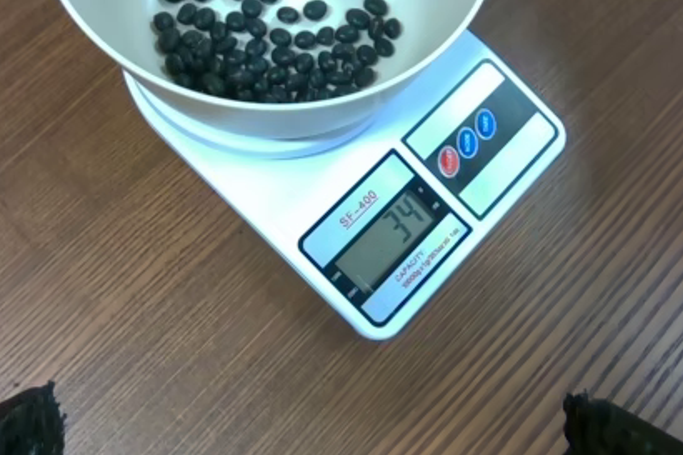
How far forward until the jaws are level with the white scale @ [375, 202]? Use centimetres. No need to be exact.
17

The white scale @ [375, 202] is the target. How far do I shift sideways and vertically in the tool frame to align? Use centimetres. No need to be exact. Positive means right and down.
2, 3

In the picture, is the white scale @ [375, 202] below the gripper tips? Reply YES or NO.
NO

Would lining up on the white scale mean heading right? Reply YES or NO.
YES

